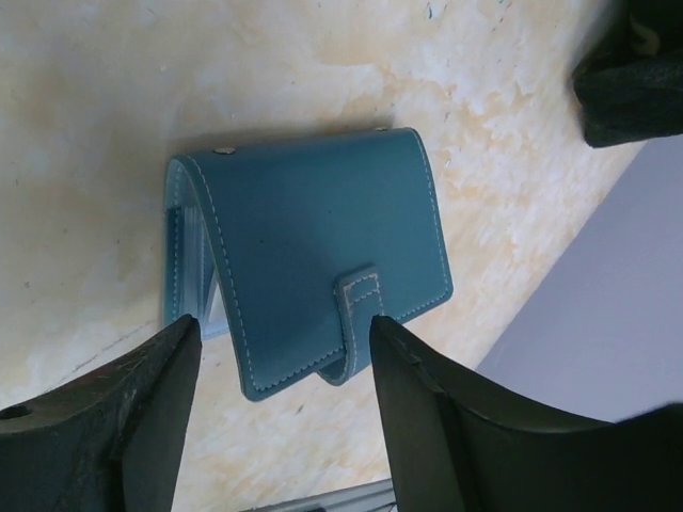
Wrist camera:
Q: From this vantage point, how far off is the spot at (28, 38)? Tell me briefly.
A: The distance from the camera to the spot at (28, 38) is 0.094 metres.
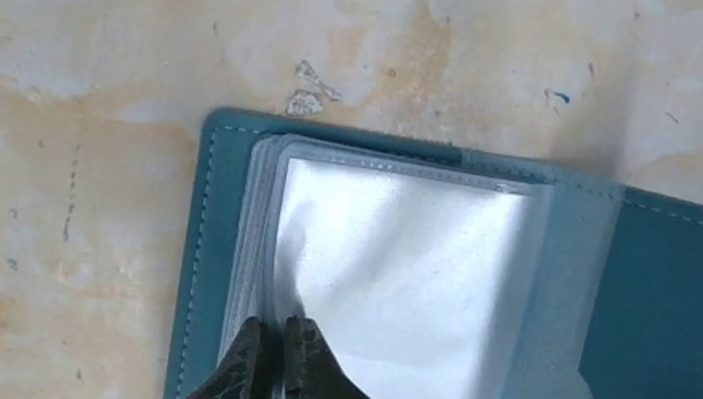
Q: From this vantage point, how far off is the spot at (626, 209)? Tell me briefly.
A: The distance from the camera to the spot at (626, 209) is 0.153 metres.
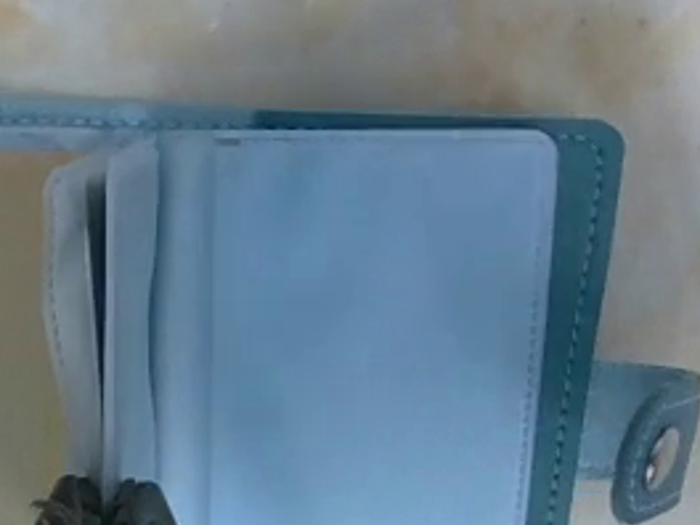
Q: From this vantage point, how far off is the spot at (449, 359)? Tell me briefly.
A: The distance from the camera to the spot at (449, 359) is 0.196 metres.
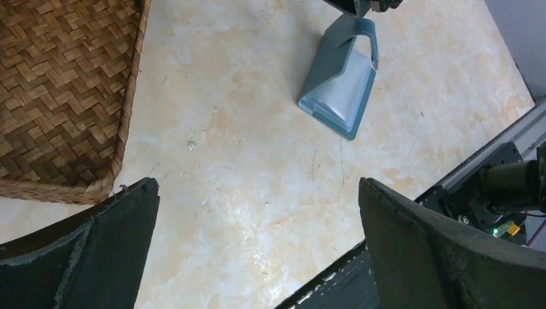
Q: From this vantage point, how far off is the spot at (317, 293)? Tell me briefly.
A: The distance from the camera to the spot at (317, 293) is 0.339 metres.
